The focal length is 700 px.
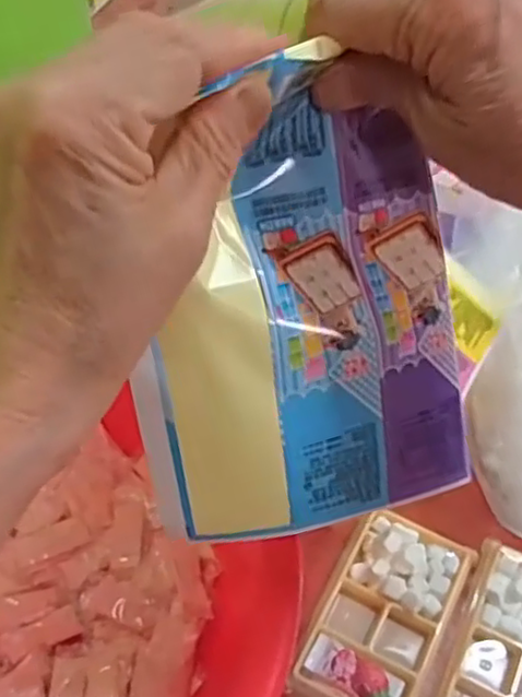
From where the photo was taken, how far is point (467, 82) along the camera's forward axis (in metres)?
0.204

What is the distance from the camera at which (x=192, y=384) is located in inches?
9.46

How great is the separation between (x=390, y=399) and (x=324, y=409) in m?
0.027

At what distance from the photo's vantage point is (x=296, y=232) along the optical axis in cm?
25.4

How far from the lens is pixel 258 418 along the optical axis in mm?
250

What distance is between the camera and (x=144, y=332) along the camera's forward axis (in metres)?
0.200

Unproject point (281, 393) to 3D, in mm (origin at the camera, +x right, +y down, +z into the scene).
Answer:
(7, 19, 251)

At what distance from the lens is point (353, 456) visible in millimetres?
267

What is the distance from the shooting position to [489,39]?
0.200 meters

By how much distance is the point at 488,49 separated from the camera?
0.201m

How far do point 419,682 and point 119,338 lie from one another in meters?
0.304

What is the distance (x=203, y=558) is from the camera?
15.90 inches

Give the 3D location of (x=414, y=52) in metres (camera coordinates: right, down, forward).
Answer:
(0.042, -0.079, 0.211)

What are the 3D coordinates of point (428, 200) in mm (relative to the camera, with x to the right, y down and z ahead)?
(62, -52, 273)

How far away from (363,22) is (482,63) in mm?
37
